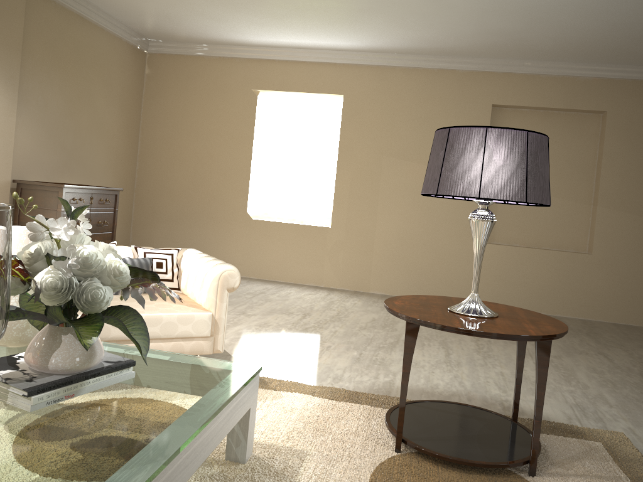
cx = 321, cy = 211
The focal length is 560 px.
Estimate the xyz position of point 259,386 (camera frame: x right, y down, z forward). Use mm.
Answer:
(-280, 795, 2515)

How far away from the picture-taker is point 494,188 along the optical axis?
1.89 meters

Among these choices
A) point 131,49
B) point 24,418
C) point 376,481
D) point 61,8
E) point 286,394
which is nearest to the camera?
point 376,481

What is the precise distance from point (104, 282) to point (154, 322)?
2.91 feet

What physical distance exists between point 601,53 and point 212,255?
4130 mm

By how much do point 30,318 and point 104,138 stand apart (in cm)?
422

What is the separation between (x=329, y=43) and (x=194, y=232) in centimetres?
238

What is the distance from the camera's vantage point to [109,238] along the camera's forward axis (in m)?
4.78

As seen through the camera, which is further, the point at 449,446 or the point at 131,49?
the point at 131,49

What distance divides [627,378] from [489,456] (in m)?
1.86

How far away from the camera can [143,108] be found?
596 centimetres

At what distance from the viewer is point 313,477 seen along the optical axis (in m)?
1.74

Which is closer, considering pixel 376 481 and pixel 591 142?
pixel 376 481

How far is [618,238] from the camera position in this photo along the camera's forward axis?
16.8 feet

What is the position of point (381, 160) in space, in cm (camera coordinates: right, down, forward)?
(59, -50, 551)

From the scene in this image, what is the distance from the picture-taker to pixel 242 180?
5.77 metres

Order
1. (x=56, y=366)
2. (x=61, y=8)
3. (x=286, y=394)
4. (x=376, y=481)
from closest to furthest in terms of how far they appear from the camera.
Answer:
1. (x=56, y=366)
2. (x=376, y=481)
3. (x=286, y=394)
4. (x=61, y=8)

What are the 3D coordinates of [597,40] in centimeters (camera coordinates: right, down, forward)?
(222, -138, 448)

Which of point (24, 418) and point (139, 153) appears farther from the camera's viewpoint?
point (24, 418)

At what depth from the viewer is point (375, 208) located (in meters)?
5.52

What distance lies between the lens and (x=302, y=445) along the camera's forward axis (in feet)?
6.43

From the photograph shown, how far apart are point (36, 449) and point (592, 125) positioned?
23.0 feet

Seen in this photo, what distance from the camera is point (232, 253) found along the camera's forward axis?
19.0 ft
